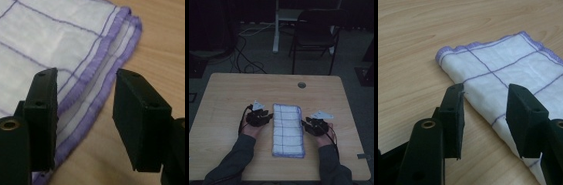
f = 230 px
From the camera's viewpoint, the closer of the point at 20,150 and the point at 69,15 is the point at 20,150.
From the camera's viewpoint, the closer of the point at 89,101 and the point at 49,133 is the point at 49,133.
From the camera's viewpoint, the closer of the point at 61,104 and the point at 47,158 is the point at 47,158.
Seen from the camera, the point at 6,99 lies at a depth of 14.5 cm.
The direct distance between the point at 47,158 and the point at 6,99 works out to 7.8 cm.
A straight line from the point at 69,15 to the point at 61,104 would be 8.5 cm long.
